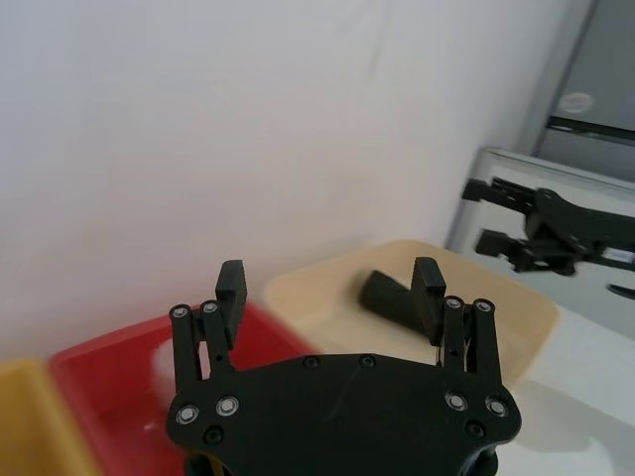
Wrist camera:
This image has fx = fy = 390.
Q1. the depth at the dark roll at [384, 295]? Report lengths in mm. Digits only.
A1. 586

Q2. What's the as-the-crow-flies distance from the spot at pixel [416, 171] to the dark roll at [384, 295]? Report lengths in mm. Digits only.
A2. 230

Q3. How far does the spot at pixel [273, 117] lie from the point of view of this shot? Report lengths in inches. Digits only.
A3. 16.4

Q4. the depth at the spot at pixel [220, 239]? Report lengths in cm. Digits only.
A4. 42.9

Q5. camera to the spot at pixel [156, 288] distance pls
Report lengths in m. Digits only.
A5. 0.387

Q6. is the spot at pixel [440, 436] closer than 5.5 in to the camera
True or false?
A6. True

